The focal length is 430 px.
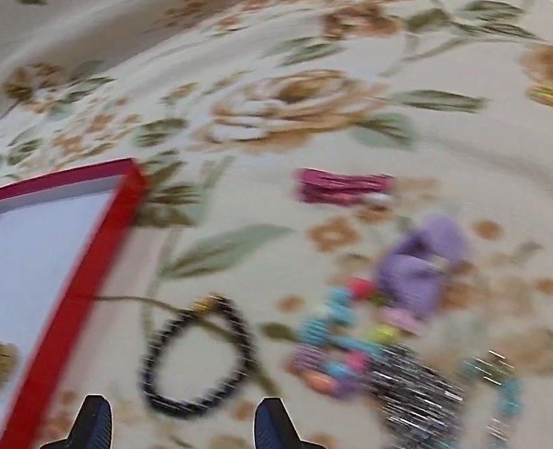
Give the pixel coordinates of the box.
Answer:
[60,294]

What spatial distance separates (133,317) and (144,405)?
6.3 cm

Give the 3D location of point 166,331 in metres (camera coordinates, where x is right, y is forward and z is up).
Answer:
(-0.059, 0.219, -0.058)

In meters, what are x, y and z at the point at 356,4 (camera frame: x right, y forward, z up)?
(0.098, 0.416, 0.240)

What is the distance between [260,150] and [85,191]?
0.16 m

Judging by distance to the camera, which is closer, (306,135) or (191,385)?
(191,385)

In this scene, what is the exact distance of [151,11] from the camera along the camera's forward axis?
1.602 ft

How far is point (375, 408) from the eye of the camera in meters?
0.16

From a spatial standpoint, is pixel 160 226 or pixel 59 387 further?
pixel 160 226

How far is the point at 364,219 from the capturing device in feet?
0.77

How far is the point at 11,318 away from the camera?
0.866 ft

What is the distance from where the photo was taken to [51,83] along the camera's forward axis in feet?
1.72

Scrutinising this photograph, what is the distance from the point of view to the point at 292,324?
7.92 inches

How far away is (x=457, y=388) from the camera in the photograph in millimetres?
152

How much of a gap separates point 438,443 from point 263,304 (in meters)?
0.11

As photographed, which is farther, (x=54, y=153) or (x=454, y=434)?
(x=54, y=153)

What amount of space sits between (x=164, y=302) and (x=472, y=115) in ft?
0.78

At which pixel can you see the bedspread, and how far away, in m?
(308,32), 0.417 m

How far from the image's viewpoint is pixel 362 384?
16.7cm

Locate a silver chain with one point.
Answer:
[418, 397]

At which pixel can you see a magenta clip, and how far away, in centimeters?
[342, 187], 24.6 centimeters

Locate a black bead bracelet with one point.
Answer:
(197,359)
